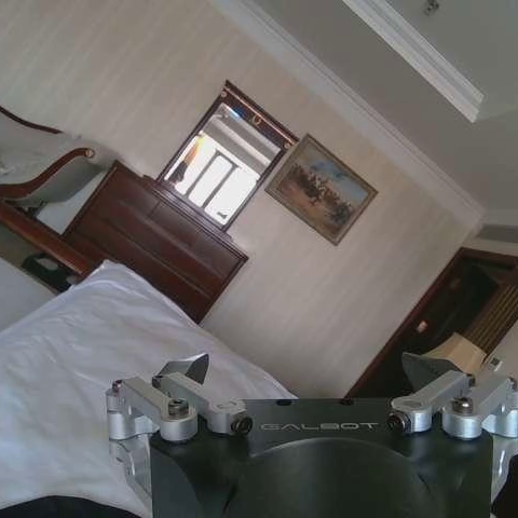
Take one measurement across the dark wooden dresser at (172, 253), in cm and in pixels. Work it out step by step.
Actual size ≈ 111.2 cm
Opposite edges: (91, 198), (223, 289)
Size in the image = √((223 − 91)² + (289 − 198)²) = 160 px
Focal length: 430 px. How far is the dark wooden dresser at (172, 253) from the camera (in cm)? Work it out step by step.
Depth = focal length × actual size ÷ size in the image = 430 × 111.2 ÷ 160 = 298.9 cm
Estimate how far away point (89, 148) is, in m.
2.62
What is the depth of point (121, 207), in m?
2.95
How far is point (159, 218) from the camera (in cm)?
300.6
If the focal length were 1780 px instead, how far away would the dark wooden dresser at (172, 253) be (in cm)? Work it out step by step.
Depth = focal length × actual size ÷ size in the image = 1780 × 111.2 ÷ 160 = 1237.1 cm
